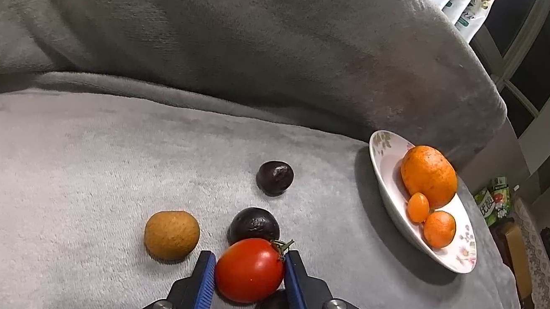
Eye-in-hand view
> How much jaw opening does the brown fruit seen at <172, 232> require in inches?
1.1 in wide.
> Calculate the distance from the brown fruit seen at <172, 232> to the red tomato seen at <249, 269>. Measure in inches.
Approximately 1.5 in.
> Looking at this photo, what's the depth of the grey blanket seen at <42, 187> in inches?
4.4 in.
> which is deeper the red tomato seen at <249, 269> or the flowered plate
The flowered plate is farther.
